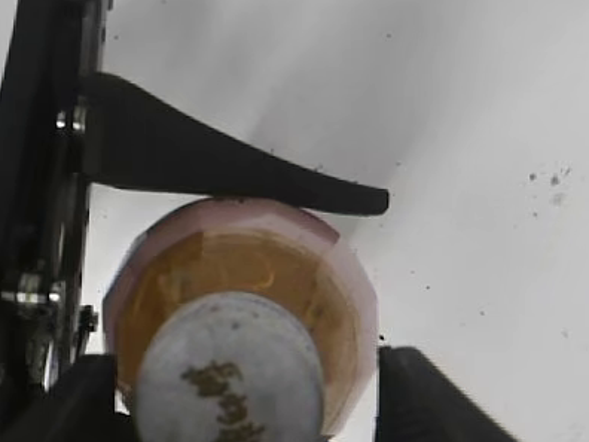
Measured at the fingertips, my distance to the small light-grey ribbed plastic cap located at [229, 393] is 16 millimetres.
